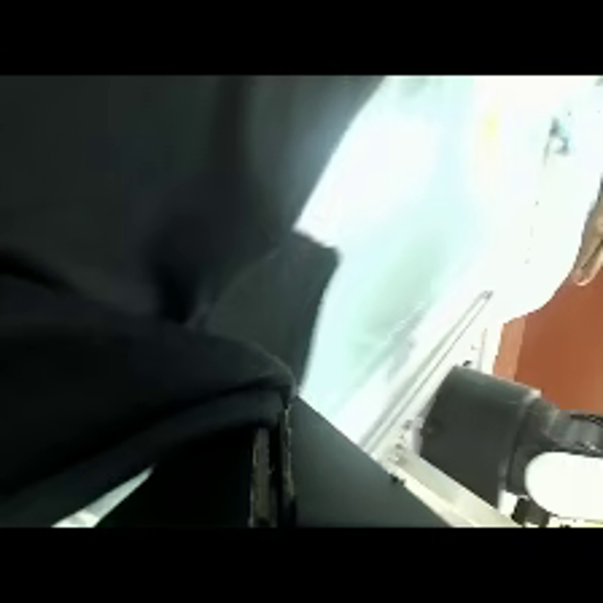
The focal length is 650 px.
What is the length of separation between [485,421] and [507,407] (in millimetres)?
20

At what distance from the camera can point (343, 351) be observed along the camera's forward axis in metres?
0.41

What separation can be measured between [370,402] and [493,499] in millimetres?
131

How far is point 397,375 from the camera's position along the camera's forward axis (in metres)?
0.51

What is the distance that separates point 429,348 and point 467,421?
0.229 ft

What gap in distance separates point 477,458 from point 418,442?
0.172 feet

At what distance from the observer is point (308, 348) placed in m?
0.37

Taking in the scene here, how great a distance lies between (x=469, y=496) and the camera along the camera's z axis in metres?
0.49

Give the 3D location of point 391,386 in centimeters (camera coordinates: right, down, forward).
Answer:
(8.7, 5.9, 50.9)

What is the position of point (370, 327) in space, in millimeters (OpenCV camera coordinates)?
(61, 10, 440)

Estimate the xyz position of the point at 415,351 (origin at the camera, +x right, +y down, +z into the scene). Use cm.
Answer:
(11.2, 3.3, 53.6)

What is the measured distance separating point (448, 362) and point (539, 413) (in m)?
0.10

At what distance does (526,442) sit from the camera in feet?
1.65

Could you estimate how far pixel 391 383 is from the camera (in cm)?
50.8

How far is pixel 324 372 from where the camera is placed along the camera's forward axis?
396mm

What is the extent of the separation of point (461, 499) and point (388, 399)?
0.09 metres

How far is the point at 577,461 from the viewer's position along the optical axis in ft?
1.54

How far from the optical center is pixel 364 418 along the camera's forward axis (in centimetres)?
47.8
